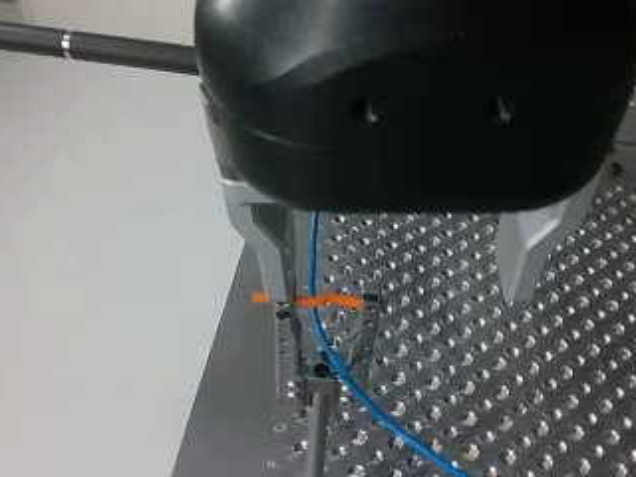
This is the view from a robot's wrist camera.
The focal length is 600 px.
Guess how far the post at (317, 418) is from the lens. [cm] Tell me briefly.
Close to 22.6 cm.
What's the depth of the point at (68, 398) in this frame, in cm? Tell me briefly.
About 34.3 cm.
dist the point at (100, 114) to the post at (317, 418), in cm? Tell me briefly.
Best guess: 44.2 cm.
